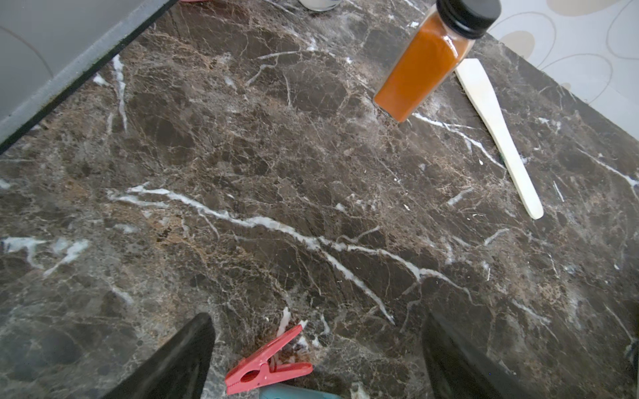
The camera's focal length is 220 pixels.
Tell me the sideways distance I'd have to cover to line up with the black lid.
103 mm right
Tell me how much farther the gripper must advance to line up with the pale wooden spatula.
Approx. 272 mm
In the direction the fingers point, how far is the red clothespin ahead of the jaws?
Approx. 21 mm
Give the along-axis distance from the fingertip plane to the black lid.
Approx. 124 mm
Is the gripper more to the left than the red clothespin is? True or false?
False
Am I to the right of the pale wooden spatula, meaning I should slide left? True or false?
False
